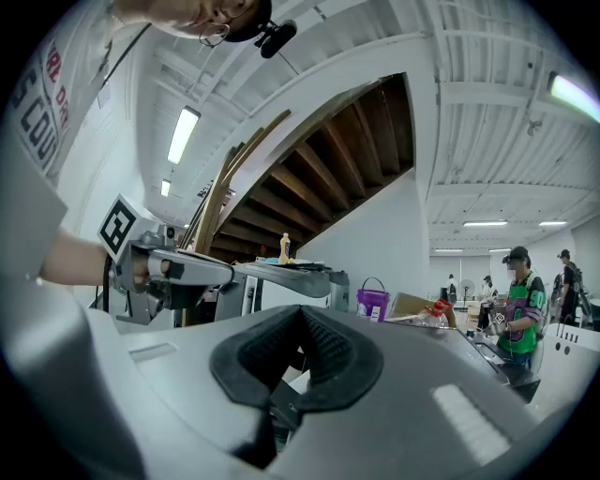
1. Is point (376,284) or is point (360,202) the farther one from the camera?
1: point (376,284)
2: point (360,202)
2
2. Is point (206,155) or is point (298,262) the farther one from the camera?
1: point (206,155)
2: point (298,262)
1
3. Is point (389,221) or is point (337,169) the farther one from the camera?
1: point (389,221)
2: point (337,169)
1
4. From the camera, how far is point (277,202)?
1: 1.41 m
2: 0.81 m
1
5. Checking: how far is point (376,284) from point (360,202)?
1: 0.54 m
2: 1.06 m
2
